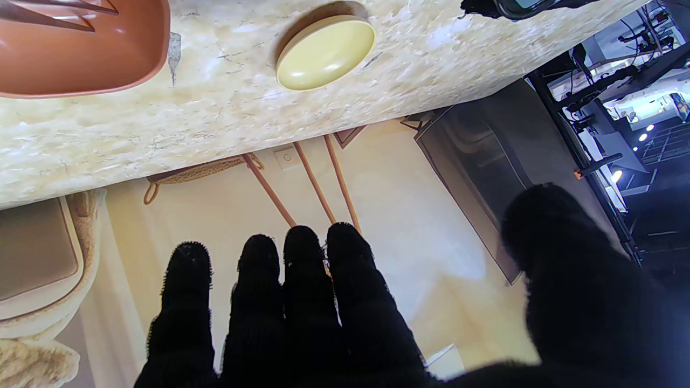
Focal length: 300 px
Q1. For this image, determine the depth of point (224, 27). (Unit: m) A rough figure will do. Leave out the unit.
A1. 0.21

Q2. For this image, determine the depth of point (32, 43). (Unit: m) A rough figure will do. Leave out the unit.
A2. 0.15

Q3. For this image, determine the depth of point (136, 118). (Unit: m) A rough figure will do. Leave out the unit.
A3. 0.28

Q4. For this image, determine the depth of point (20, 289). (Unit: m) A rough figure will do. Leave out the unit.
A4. 0.31

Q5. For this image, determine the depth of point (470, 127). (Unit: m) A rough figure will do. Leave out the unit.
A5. 0.82

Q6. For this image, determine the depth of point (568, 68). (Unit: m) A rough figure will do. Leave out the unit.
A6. 1.16

